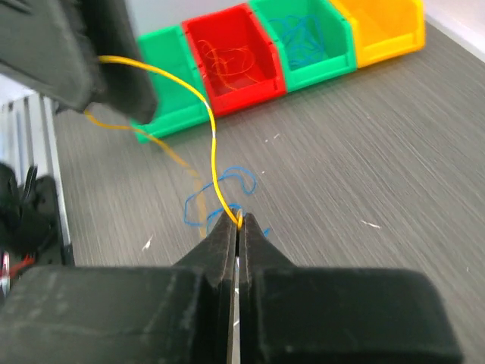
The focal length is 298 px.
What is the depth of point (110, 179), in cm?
45.5
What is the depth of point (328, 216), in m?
0.386
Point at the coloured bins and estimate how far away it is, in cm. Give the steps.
Pixel: (242, 94)
Endpoints: (199, 70), (273, 44)
Span in pixels = √((273 - 199)² + (70 - 44)²) = 78 px
True span ≈ 11.7 cm
Distance = focal length · true span / span in pixels = 298 · 11.7 / 78 = 44.7 cm
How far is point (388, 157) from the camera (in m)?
0.418
